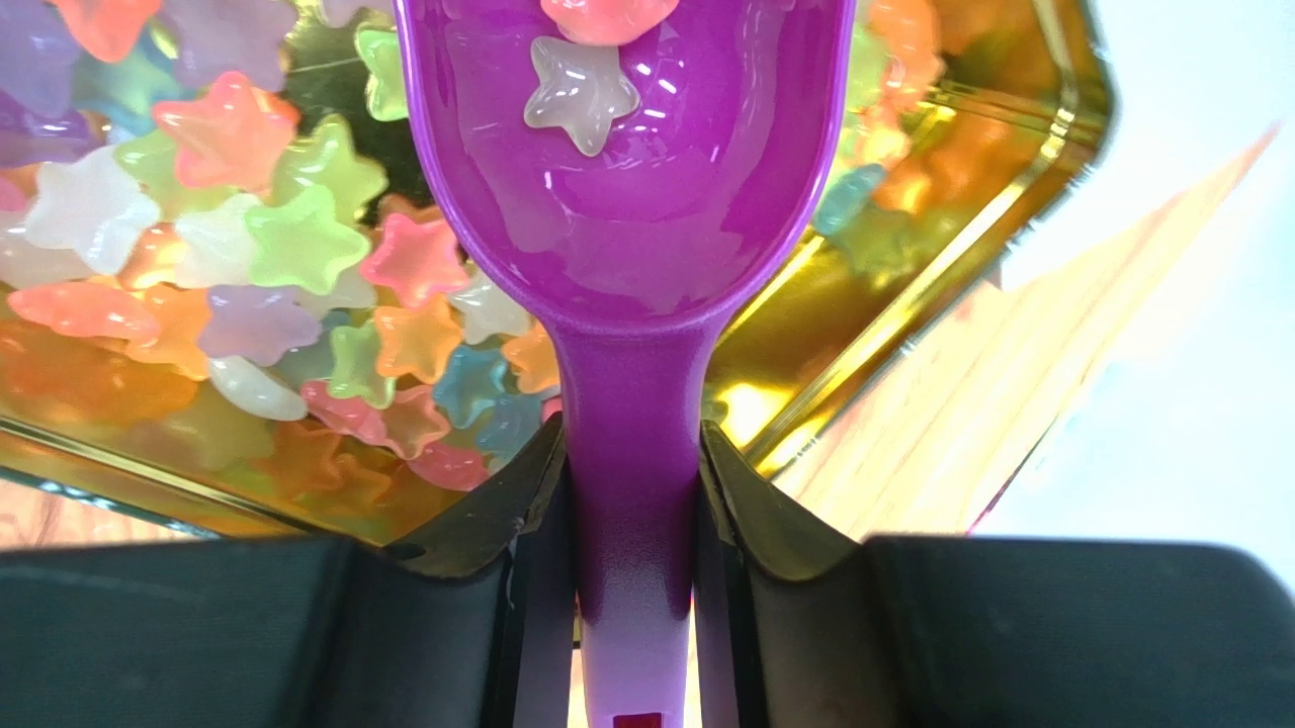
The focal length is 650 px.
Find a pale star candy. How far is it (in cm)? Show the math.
Position in the image: (92, 213)
Edge pixels: (57, 249), (120, 168)
Apparent size = √((120 − 57)² + (249 − 168)²) = 103 px
True size ≈ 1.8 cm
Depth = focal length × true size / apparent size = 650 × 1.8 / 103 = 11.4 cm
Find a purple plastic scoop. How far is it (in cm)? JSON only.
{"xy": [631, 236], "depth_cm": 8.7}
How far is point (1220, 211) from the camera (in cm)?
24.9
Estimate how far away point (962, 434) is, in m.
0.260
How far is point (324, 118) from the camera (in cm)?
11.8
